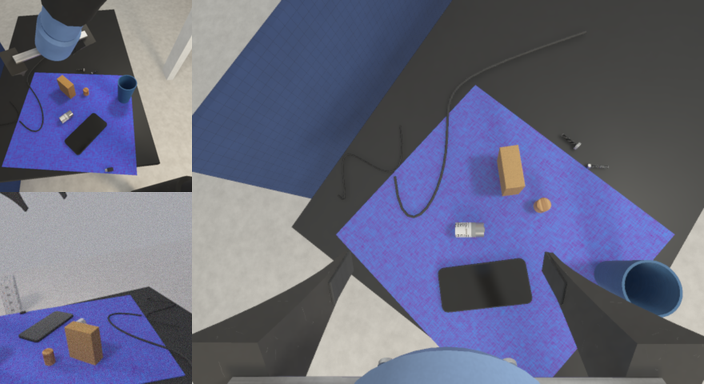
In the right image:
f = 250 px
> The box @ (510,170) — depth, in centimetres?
39.5 centimetres.
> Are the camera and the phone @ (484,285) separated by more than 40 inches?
No.
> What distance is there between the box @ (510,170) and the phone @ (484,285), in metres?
0.201 metres.
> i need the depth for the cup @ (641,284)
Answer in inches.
14.6 inches.
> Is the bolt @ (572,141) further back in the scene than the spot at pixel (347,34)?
No.
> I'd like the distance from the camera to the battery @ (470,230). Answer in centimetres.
43.5 centimetres.
